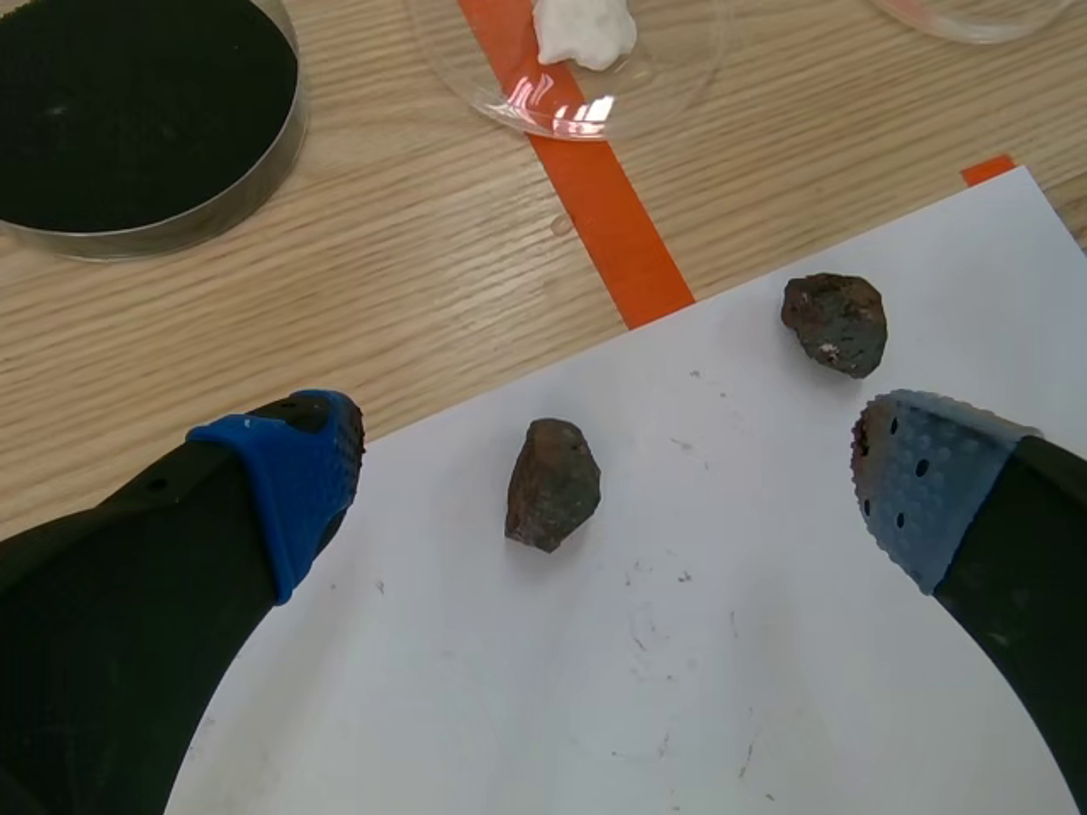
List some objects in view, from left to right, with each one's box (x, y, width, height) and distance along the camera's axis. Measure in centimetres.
- petri dish with black powder: [0, 0, 306, 260]; 16.0 cm
- clear petri dish: [0, 0, 307, 261]; 15.9 cm
- white paper sheet: [168, 170, 919, 645]; 15.1 cm
- clear petri dish: [409, 0, 321, 141]; 18.3 cm
- orange tape strip: [460, 0, 235, 329]; 17.3 cm
- dark brown rock: [504, 419, 97, 133]; 13.2 cm
- dark brown rock: [781, 273, 107, 106]; 15.7 cm
- orange tape strip: [961, 155, 55, 32]; 19.8 cm

